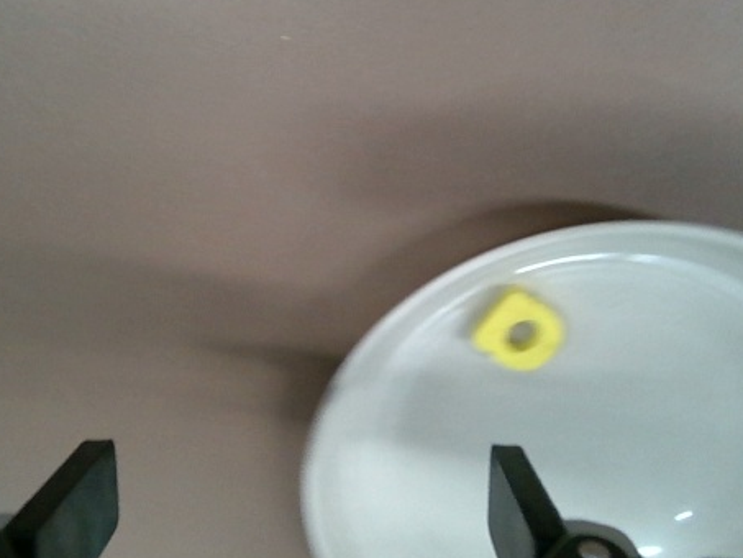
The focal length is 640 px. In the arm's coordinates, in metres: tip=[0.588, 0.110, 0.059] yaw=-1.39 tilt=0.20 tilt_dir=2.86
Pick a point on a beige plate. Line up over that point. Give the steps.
Beige plate: pixel (707, 488)
Spot straight below the gripper: (333, 344)
Offset right in the picture: about 0.134 m
Offset up in the picture: about -0.052 m
Picture right, in the arm's axes = (cos(yaw), sin(yaw)) = (cos(-1.39), sin(-1.39)) = (0.180, -0.984)
Picture up, in the arm's axes = (-sin(yaw), cos(yaw)) = (0.984, 0.180)
Move = offset right * picture right + offset up * picture up = 0.134 * (0.180, -0.984) + (-0.052) * (0.984, 0.180) = (-0.027, -0.141) m
Target = tip + move = (0.588, 0.110) + (-0.027, -0.141) = (0.561, -0.031) m
Distance to move = sqrt((-0.027)^2 + (-0.141)^2) = 0.144 m
Lined up to begin with (within 0.02 m)? 0.144 >= 0.02, so no
